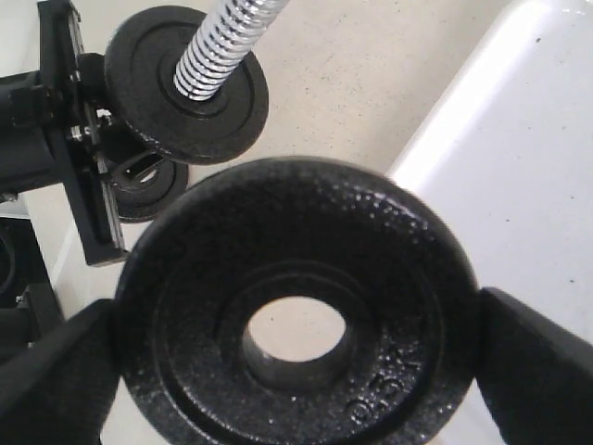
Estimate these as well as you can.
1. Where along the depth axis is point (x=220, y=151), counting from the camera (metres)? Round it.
Close to 0.20 m.
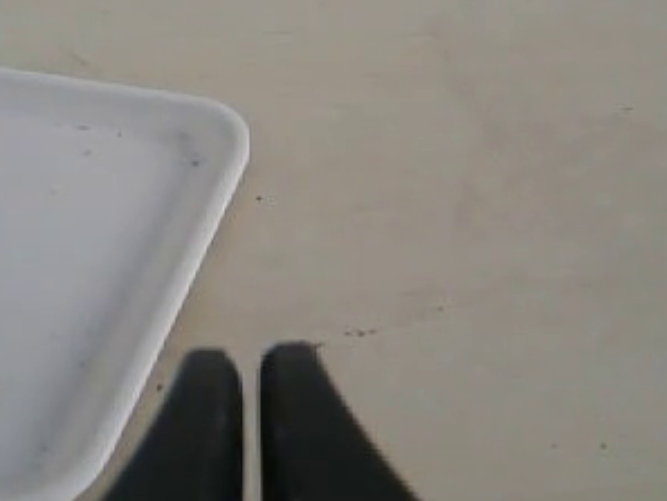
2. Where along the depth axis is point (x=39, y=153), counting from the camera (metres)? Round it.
Close to 0.43 m.
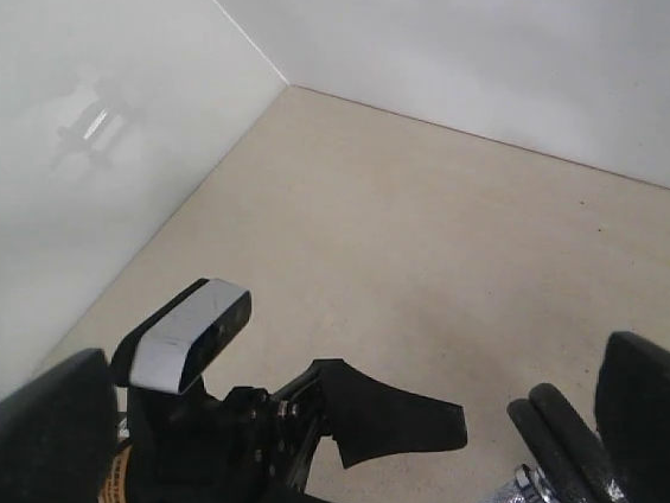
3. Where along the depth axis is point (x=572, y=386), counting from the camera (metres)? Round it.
Close to 0.41 m.
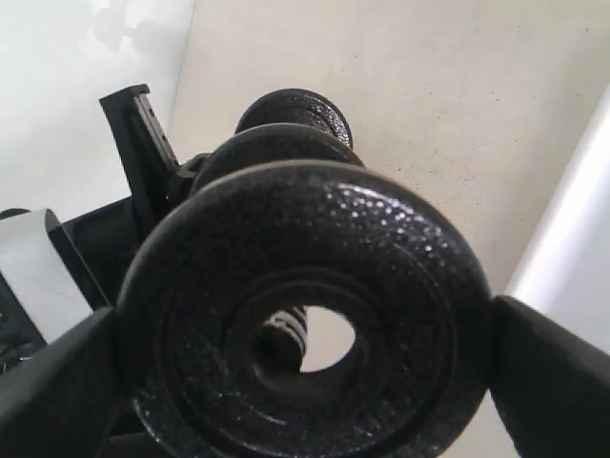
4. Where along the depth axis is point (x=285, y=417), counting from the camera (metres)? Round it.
Close to 0.10 m.
